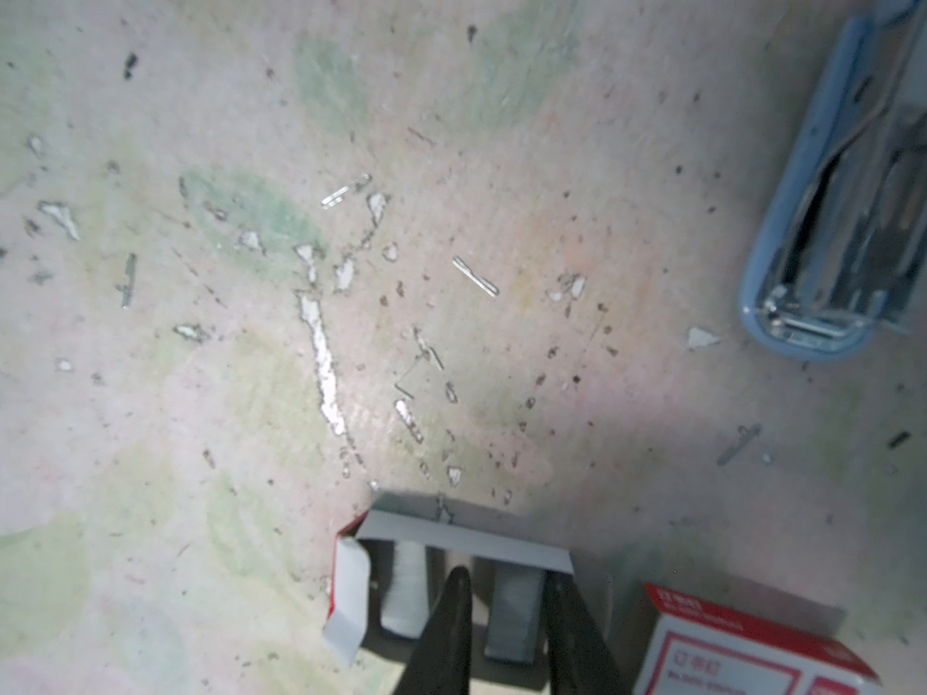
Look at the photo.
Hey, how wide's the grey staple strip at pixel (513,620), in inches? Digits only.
0.5

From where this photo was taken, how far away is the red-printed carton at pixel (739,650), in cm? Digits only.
8.6

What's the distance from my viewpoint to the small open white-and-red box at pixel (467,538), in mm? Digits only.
95

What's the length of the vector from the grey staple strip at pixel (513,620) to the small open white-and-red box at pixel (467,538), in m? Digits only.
0.019

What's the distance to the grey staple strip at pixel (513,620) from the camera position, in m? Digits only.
0.090

